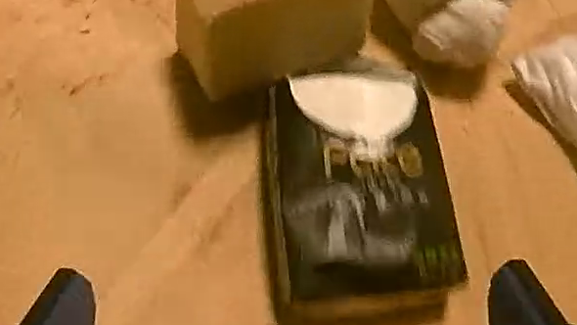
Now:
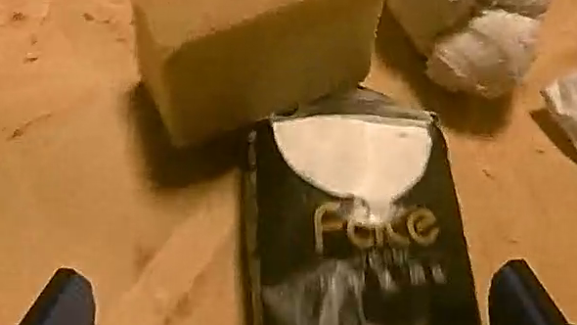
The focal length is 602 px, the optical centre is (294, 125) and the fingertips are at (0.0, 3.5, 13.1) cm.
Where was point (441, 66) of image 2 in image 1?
[425, 41]
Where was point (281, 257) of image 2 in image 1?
[297, 184]
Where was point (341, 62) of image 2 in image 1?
[343, 34]
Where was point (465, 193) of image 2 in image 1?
[445, 143]
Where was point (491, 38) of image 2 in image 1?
[466, 18]
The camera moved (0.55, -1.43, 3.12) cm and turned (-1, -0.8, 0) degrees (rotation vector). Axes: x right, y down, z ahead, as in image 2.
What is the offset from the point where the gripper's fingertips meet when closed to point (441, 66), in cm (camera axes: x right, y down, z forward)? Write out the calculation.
Same point in image 1: (425, 41)
Lens distortion: small
With the camera's turn undone = (425, 41) rotated by (1, 0.8, 0) degrees = (434, 30)
Parallax in y = 30 - 66 = -36 px
Pixels from centre = 30 - 125 = -95 px
Depth = (focal length * move down - pixels from centre * move ahead) / parallax = (602 * (-1.43) - (-95) * 3.12) / (-36) = (-860.86 - (-296.4)) / (-36) = -564.46 / (-36) = 15.7 cm
Right of the camera = (x - centre x) * depth / focal length = (441 - 294) * 15.7 / 602 = 3.8 cm
Down from the camera = (y - centre y) * depth / focal length = (66 - 125) * 15.7 / 602 = -1.5 cm
From the fingertips = (right, down, depth) - fingertips = (3.8, -1.5, 15.7) - (0.0, 3.5, 13.1) = (3.8, -5.0, 2.6) cm
Between the fingers? no
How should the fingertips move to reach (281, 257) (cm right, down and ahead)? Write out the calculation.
Same point in image 1: (297, 184)
Lens distortion: small
With the camera's turn undone = (297, 184) rotated by (1, 0.8, 0) degrees = (305, 173)
Parallax in y = 173 - 257 = -84 px
Pixels from centre = 173 - 125 = 48 px
Depth = (focal length * move down - pixels from centre * move ahead) / parallax = (602 * (-1.43) - 48 * 3.12) / (-84) = (-860.86 - 149.76) / (-84) = -1010.62 / (-84) = 12.0 cm
Right of the camera = (x - centre x) * depth / focal length = (281 - 294) * 12.0 / 602 = -0.3 cm
Down from the camera = (y - centre y) * depth / focal length = (257 - 125) * 12.0 / 602 = 2.6 cm
From the fingertips = (right, down, depth) - fingertips = (-0.3, 2.6, 12.0) - (0.0, 3.5, 13.1) = (-0.3, -0.9, -1.1) cm
Between the fingers? maybe
